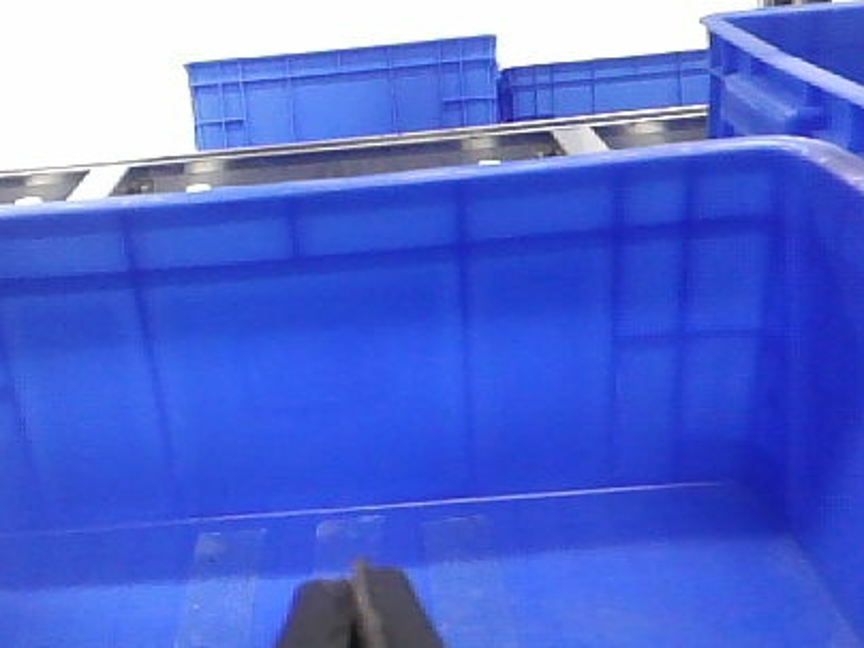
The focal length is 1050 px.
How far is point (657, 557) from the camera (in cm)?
45.0
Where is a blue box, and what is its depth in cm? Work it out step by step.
Position in the image: (413, 86)
Opposite edges: (192, 107), (497, 79)
Apparent span = sqrt((497 - 192)**2 + (107 - 79)**2) = 306 px
Physical span ~ 42.7 cm
Depth = focal length * physical span / apparent span = 1050 * 42.7 / 306 = 146.5 cm
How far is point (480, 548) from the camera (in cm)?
46.6
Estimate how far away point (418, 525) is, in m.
0.485
